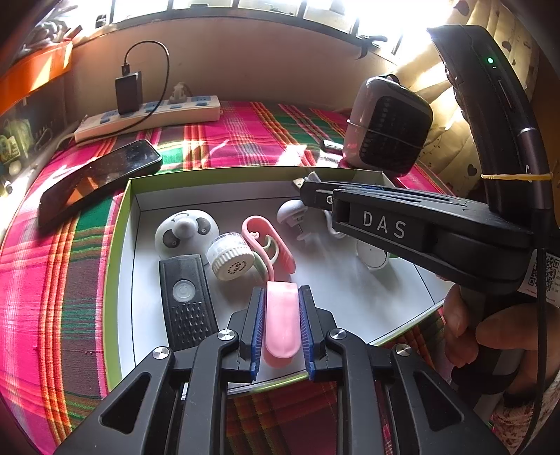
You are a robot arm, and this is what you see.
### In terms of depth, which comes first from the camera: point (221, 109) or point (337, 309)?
point (337, 309)

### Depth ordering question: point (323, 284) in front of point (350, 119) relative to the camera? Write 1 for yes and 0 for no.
1

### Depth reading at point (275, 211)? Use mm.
183

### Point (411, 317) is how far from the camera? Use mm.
144

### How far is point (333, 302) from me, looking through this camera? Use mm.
142

